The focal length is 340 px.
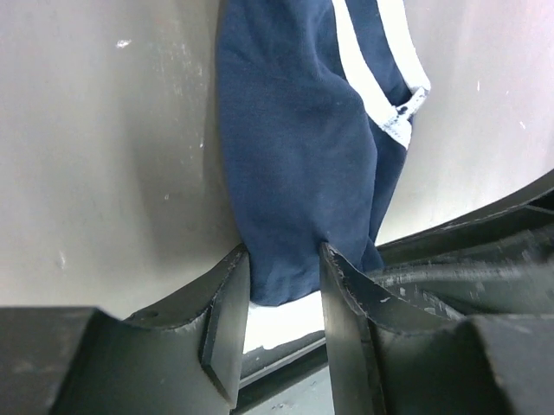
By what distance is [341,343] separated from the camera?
8.8cm

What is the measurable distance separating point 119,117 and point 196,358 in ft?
0.265

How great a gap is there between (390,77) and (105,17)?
110 millimetres

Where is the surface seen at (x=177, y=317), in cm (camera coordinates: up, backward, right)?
(-2.3, -7.1, -2.2)

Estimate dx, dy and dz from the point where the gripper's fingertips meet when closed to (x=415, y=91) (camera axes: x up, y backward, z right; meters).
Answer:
(0.072, -0.002, 0.060)

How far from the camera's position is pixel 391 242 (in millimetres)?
158

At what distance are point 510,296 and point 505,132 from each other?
6.99 inches

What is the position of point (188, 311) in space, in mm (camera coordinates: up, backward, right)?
(-24, -77, -21)

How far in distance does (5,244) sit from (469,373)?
0.123m

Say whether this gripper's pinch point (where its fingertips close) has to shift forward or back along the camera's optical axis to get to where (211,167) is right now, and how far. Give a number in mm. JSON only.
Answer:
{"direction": "back", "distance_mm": 19}

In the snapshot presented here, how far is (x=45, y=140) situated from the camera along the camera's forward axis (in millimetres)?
99

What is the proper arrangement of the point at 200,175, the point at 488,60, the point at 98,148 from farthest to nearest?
the point at 488,60 > the point at 200,175 > the point at 98,148

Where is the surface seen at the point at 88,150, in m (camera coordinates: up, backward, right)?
(0.018, -0.106, -0.061)

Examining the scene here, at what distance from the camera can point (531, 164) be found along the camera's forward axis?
284 millimetres

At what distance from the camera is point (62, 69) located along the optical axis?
0.096 metres

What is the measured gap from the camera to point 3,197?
0.098 meters

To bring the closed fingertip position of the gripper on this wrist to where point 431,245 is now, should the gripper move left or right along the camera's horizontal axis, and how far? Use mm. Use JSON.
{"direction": "right", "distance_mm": 63}

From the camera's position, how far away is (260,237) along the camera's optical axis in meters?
0.135

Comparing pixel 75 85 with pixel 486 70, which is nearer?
pixel 75 85

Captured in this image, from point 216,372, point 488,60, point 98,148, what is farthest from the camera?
point 488,60

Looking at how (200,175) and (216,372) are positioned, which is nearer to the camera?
(216,372)

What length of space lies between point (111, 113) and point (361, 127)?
89 millimetres

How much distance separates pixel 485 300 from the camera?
0.119 meters

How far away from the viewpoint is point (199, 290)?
9.3 centimetres

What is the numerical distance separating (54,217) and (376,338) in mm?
103

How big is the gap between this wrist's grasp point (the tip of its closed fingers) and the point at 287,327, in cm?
3.7
